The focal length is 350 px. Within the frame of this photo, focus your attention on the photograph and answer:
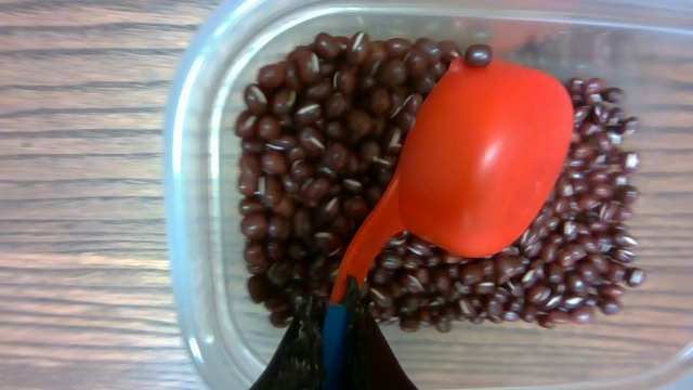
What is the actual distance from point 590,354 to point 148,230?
0.736 ft

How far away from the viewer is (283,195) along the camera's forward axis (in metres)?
0.122

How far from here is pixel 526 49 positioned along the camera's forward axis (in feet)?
0.467

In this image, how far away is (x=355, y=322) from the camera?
0.264 ft

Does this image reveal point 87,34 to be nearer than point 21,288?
Yes

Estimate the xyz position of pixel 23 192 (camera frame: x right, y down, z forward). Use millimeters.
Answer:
(-128, 0, 139)

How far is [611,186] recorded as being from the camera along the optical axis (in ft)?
0.421

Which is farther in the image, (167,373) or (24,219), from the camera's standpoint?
(167,373)

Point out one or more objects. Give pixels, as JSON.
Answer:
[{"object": "clear tub", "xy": [200, 218]}, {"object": "red scoop", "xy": [487, 163]}]

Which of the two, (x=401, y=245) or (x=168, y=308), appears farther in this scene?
(x=168, y=308)

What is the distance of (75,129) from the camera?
0.444 feet

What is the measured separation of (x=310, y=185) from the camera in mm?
119

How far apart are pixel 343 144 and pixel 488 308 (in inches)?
3.13

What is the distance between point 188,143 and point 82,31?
5.4cm

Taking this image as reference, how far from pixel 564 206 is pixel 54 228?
0.201 meters

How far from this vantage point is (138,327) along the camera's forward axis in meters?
0.157

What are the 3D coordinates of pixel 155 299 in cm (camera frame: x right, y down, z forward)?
(-8.3, 4.7, 15.4)

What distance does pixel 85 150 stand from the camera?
13.8 cm
